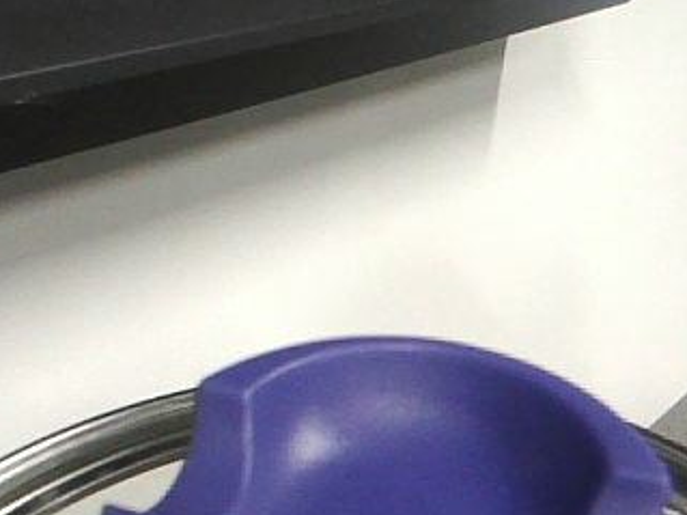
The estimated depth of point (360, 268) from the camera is 45.1 cm.
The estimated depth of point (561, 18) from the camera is 42.7 cm.
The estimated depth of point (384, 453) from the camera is 12.4 cm.
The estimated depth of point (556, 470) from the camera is 11.8 cm.
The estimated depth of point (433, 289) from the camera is 49.2 cm.
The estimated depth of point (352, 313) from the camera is 45.2 cm.
